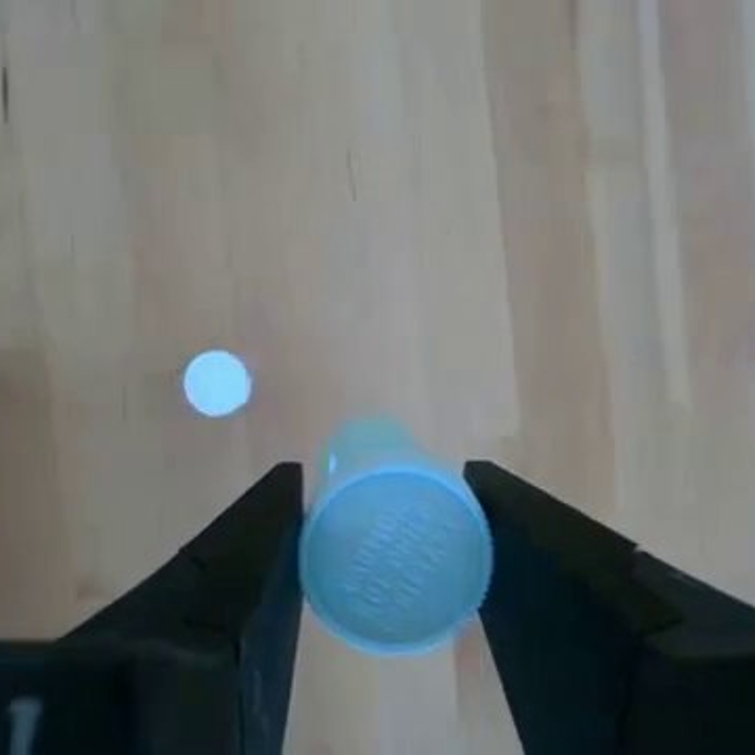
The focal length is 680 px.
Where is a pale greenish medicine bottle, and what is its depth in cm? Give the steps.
Pixel: (395, 554)
Opposite edges: (303, 536), (489, 536)
Size in the image = 489 - 303 = 186 px
Physical size ≈ 2.3 cm
Depth = focal length · physical size / size in the image = 680 · 2.3 / 186 = 8.4 cm
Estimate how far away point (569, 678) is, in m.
0.068
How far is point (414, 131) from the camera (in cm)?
34.1
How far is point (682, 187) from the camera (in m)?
0.352
